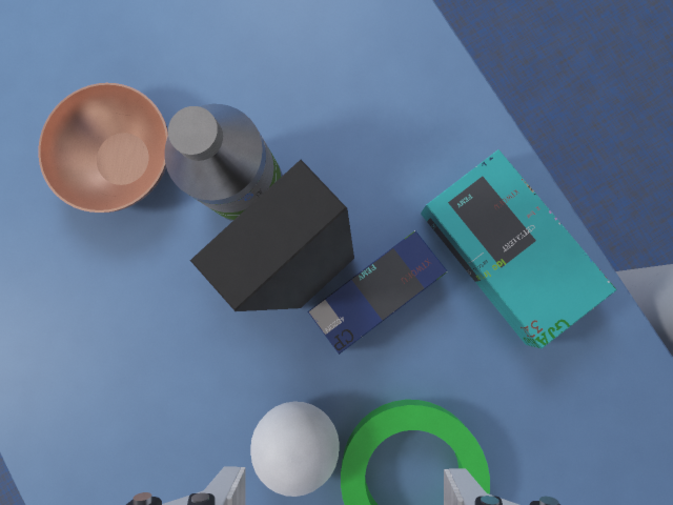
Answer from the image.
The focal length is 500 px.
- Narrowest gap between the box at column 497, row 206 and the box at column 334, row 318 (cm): 1.8
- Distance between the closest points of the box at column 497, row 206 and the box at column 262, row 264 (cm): 6.8
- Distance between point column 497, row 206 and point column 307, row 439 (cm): 22.3
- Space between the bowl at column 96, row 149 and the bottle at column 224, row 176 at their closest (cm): 2.4
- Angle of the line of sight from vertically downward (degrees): 7
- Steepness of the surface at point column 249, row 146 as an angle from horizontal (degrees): 53
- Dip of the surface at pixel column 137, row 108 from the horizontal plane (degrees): 47
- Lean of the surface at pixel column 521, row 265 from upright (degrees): 90
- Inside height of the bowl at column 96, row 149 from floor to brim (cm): 3.4
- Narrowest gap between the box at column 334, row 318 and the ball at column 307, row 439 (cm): 4.4
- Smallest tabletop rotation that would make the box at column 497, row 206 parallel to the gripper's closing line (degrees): 52
